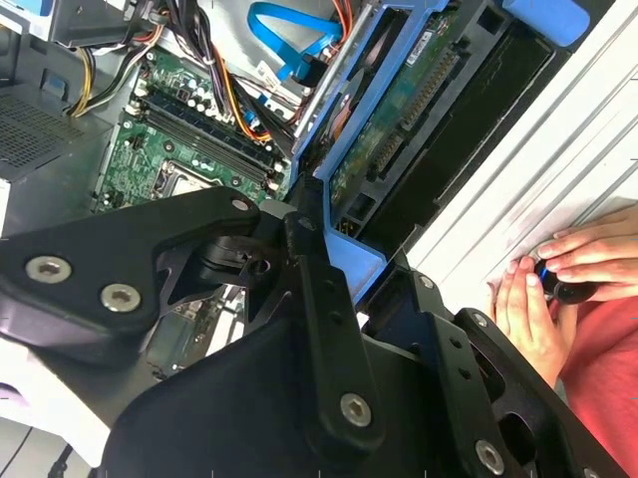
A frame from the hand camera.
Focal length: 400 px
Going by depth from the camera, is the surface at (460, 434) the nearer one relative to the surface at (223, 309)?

Yes.

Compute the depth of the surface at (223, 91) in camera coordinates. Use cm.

Around 32.6 cm.

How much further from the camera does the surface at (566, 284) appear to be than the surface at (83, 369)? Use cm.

Roughly 35.9 cm.

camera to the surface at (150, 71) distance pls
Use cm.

I'd estimate 36.5 cm.

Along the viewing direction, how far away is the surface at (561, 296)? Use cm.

43.3 cm from the camera.

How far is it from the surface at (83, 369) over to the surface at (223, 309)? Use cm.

~44.8 cm

